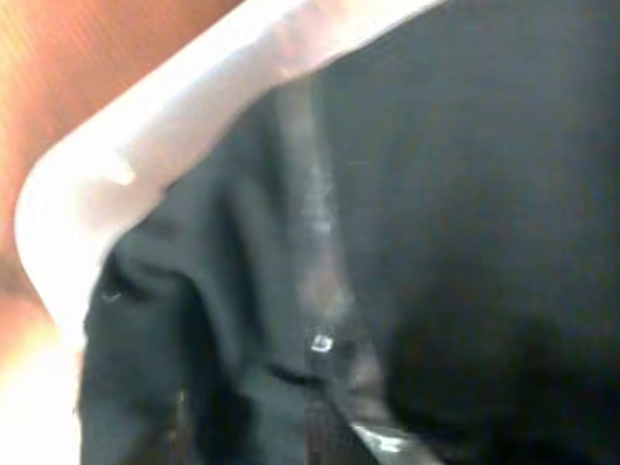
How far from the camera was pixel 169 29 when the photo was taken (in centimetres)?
29.3

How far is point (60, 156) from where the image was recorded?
0.469 feet

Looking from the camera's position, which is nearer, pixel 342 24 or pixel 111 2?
pixel 342 24

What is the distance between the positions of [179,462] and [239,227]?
3.13 inches

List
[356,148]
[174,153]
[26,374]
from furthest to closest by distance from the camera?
[26,374] → [174,153] → [356,148]

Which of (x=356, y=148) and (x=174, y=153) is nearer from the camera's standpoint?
(x=356, y=148)

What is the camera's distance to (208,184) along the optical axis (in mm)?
149

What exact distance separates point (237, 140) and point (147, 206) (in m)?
0.040

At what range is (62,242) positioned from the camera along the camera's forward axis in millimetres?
147

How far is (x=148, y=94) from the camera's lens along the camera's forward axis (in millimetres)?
144

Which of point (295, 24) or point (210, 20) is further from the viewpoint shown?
point (210, 20)

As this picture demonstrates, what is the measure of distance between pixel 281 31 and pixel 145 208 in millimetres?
68

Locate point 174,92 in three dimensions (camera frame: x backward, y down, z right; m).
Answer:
(-0.145, -0.039, -0.038)

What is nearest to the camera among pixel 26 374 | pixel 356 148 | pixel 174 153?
pixel 356 148

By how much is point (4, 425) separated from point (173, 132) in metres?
0.224

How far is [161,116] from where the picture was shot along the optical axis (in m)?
0.148

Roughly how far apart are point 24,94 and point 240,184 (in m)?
0.223

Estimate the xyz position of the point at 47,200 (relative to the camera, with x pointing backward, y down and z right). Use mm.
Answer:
(-143, -9, -76)

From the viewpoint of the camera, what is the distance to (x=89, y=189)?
0.152 metres

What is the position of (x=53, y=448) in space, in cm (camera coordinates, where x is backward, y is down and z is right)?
(-26.8, 11.9, -14.1)

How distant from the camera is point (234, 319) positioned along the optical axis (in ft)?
0.460

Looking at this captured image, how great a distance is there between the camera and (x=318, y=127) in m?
0.148
